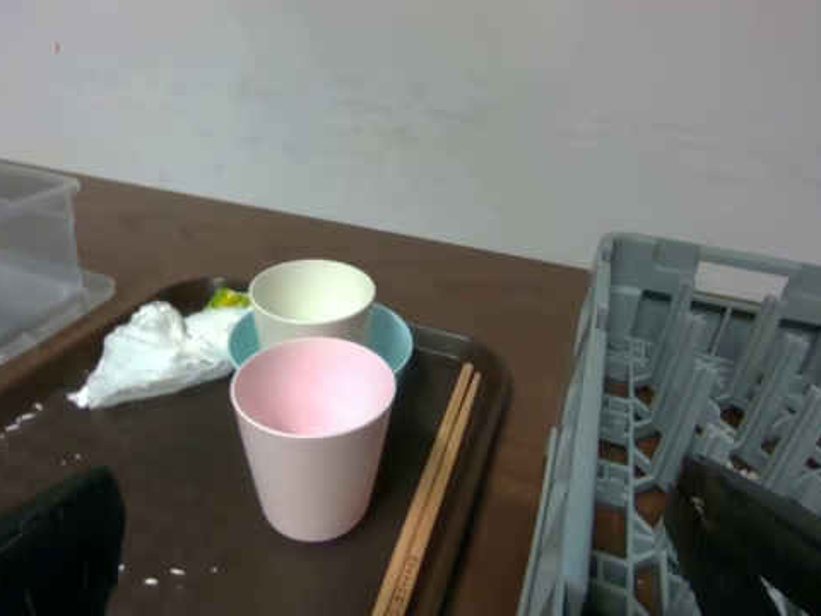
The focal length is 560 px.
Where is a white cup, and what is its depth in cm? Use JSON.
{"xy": [313, 293], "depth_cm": 35.7}
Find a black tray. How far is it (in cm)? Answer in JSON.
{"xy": [165, 438], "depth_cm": 34.0}
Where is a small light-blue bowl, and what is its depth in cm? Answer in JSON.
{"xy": [389, 332], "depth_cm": 37.9}
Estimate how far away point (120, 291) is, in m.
0.50
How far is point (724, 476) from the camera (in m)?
0.09
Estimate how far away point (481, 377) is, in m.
0.41
